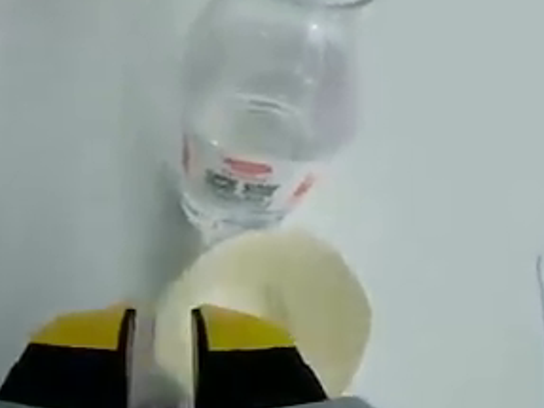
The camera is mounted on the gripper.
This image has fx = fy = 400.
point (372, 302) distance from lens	9 inches
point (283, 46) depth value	4 inches
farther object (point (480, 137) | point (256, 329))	point (480, 137)
